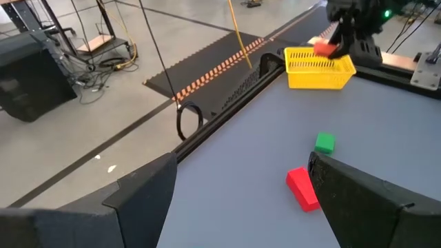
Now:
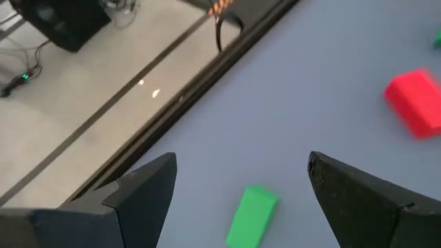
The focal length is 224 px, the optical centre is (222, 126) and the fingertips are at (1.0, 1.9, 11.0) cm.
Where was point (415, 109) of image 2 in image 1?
[300, 192]
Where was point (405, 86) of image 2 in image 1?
[295, 177]
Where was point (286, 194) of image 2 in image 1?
out of view
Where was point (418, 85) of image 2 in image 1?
[301, 176]
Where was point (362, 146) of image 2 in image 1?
[270, 217]
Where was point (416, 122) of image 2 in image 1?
[301, 201]
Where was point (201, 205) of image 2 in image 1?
out of view
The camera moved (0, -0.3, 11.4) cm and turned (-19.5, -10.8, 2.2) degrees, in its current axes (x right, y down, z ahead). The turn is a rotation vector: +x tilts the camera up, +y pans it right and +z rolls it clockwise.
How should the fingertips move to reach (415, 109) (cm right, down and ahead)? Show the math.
Same point in image 1: (300, 192)
Lens distortion: small
Without the rotation = (300, 192) rotated by (19.5, 10.8, -2.2) degrees = (348, 112)
Parallax in x = 348 - 415 = -67 px
Pixels from centre = 348 - 222 = 126 px
Depth = (focal length · move right - pixels from centre · move ahead) / parallax = (224 · 0 - 126 · 11.4) / (-67) = (0 - 1436.4) / (-67) = -1436.4 / (-67) = 21.4 cm
Right of the camera ≈ 18.7 cm
Down from the camera ≈ -1.7 cm
Offset = (right, down, depth) - fingertips = (18.7, -1.7, 21.4) - (1.0, 1.9, 11.0) = (17.7, -3.6, 10.4) cm
Between the fingers? no
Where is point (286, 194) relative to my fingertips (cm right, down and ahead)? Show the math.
Same point in image 1: out of view, so can't triangulate
Estimated depth ≈ 21.9 cm
Right of the camera ≈ 6.4 cm
Down from the camera ≈ 6.7 cm
Offset = (right, down, depth) - fingertips = (6.4, 6.7, 21.9) - (1.0, 1.9, 11.0) = (5.4, 4.8, 10.9) cm
Between the fingers? no
